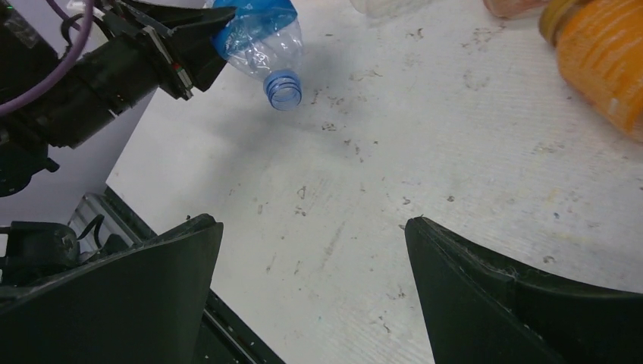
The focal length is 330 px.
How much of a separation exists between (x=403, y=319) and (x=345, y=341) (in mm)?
55

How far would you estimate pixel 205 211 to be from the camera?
0.439 m

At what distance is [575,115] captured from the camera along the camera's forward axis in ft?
0.784

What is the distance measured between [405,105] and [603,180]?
16.7 centimetres

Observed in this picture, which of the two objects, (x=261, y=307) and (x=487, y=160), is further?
(x=261, y=307)

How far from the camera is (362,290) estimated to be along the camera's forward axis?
0.282m

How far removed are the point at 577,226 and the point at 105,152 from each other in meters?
0.756

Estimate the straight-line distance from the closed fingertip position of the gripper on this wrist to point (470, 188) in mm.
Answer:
168

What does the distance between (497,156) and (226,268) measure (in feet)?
0.990

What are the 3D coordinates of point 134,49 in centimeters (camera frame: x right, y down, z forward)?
(-16.9, -12.1, 29.8)

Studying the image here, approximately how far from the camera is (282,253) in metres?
0.343

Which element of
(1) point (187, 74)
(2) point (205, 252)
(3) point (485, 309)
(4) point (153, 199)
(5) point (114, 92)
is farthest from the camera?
(4) point (153, 199)

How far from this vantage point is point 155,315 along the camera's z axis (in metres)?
0.091

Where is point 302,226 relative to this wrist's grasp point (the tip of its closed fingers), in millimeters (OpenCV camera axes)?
(-14, 28, 191)

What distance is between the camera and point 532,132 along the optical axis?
25.1cm

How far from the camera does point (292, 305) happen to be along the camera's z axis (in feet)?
1.033

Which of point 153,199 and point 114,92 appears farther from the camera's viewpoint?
point 153,199

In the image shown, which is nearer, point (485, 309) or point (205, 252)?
point (485, 309)

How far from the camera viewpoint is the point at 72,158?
0.626 m

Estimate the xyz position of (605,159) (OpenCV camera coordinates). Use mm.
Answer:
(194, -15, 220)

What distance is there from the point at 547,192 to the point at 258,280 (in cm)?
27.2

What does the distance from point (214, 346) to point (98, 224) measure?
362mm

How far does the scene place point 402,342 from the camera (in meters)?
0.250

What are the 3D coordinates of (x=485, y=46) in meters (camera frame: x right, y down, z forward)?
(0.152, -0.123, 0.298)

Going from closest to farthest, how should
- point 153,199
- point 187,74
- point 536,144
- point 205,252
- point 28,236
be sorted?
point 205,252
point 536,144
point 187,74
point 28,236
point 153,199

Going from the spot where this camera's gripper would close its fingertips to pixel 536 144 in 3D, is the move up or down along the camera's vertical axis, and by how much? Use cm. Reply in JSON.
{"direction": "up", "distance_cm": 4.6}

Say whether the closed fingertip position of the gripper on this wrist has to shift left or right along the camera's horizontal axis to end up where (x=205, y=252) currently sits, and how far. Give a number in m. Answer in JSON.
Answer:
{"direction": "left", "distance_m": 0.042}
